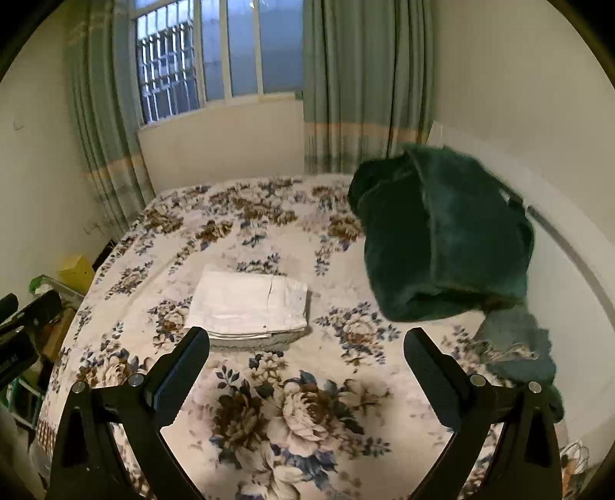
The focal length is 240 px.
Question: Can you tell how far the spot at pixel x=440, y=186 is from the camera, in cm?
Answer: Roughly 58.5 cm.

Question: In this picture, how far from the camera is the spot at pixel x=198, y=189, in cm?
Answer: 131.9 cm or so.

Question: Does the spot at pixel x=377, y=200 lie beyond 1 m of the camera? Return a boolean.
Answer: False

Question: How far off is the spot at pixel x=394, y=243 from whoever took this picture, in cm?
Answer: Maybe 61.4 cm.

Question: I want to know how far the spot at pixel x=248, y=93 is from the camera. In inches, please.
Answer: Around 51.4 in.

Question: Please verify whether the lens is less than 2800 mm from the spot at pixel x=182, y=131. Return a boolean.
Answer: True

